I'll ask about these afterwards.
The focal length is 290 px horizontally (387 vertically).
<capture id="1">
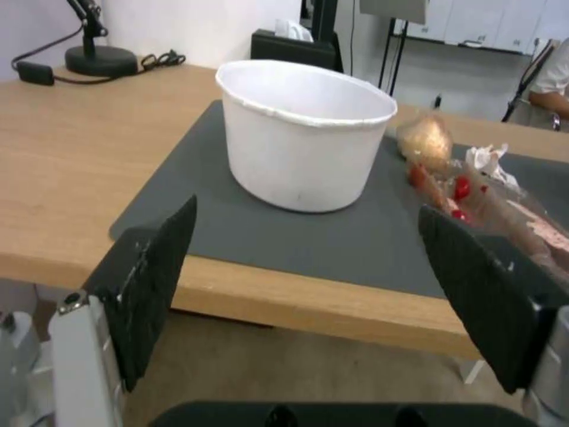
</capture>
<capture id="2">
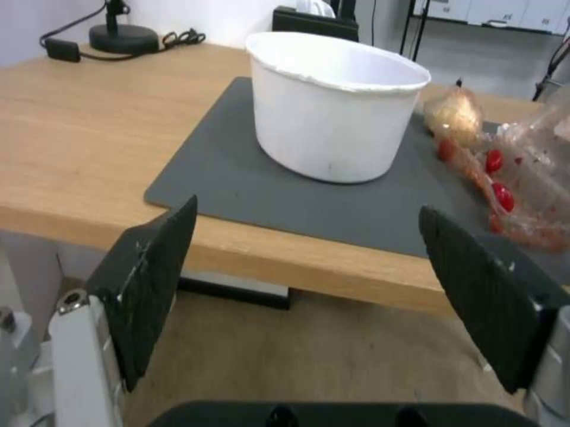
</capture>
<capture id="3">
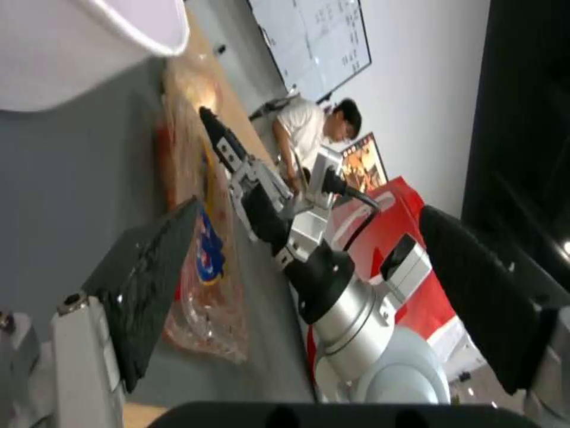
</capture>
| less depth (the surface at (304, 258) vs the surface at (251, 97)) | the surface at (304, 258) |
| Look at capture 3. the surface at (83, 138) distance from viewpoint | 21.1 centimeters |
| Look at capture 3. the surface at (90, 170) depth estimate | 20.8 centimeters |
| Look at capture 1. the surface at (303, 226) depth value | 32.5 centimeters |
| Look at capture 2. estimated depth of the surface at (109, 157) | 33.4 centimeters |
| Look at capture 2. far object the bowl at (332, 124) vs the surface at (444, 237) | the bowl at (332, 124) |
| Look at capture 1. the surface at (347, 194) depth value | 34.7 centimeters |
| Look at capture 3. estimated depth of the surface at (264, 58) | 306.4 centimeters |
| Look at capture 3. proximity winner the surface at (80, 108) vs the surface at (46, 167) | the surface at (46, 167) |
